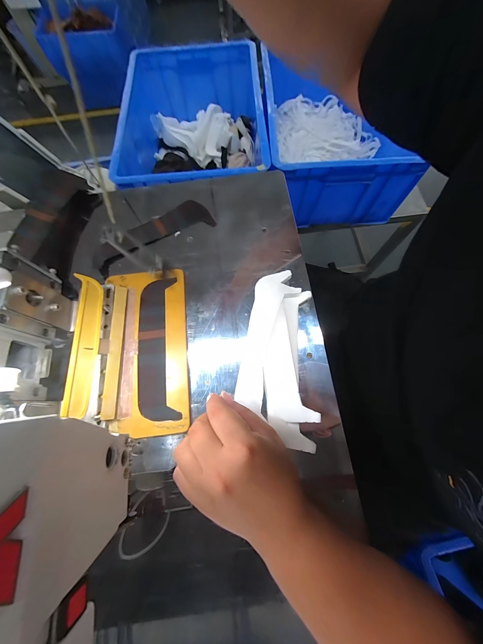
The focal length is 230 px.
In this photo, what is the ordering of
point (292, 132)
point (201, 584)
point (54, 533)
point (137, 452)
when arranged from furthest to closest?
1. point (292, 132)
2. point (201, 584)
3. point (137, 452)
4. point (54, 533)

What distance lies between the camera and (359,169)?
51.7 cm

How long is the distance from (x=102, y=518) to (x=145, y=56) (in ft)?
3.455

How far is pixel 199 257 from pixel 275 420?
257 millimetres

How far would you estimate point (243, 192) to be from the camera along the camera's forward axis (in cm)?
39.1

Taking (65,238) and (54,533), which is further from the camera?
(65,238)

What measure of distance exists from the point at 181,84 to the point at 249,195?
0.671 meters

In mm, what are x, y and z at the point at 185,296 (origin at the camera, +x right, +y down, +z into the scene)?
(-82, -38, 345)

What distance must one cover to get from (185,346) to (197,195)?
251 mm

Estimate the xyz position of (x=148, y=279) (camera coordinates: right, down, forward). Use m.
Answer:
(-0.139, -0.063, 0.351)

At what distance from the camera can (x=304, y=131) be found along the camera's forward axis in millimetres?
737

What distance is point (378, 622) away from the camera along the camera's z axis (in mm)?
192

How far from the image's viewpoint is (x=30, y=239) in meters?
0.353

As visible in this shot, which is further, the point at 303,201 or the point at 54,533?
the point at 303,201

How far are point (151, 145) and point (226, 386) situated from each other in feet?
2.792

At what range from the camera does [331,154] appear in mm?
710

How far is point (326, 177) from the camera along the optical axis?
0.540 metres

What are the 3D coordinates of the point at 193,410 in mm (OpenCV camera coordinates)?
(-60, 111, 292)

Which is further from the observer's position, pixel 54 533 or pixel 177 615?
pixel 177 615

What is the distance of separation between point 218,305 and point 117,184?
0.414 m

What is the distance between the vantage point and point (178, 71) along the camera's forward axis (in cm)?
71.1

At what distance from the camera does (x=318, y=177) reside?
0.543 meters

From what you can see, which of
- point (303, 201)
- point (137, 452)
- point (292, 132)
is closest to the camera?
point (137, 452)
